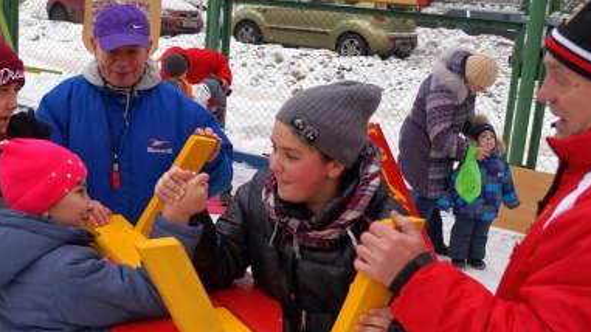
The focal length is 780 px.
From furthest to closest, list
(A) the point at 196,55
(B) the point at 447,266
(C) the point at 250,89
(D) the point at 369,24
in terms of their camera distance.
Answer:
1. (C) the point at 250,89
2. (D) the point at 369,24
3. (A) the point at 196,55
4. (B) the point at 447,266

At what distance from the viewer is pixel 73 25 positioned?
53.4ft

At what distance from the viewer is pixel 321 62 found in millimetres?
11998

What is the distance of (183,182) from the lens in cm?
193

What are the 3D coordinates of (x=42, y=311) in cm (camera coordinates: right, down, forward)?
(-60, 34, 180)

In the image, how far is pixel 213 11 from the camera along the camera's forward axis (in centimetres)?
765

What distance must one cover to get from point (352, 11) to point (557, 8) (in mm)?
1663

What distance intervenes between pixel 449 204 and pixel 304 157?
13.1 feet

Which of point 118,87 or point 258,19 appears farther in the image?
point 258,19

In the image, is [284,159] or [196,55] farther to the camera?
[196,55]

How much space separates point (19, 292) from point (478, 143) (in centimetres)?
433

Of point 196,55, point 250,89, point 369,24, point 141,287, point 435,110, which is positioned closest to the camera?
point 141,287

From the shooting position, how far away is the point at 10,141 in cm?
198

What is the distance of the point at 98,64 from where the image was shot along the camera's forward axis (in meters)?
2.86

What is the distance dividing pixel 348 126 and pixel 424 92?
3977 millimetres

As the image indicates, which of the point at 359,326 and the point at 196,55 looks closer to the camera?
the point at 359,326

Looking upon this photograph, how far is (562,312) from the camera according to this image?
129cm

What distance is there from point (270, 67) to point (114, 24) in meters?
9.56

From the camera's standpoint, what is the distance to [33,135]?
2.52m

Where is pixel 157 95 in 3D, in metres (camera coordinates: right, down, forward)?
(-0.52, -0.27, 2.95)

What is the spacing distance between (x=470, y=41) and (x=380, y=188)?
6815 mm

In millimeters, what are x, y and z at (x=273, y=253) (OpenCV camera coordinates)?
(-56, 225, 2002)

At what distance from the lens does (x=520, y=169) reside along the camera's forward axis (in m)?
6.46
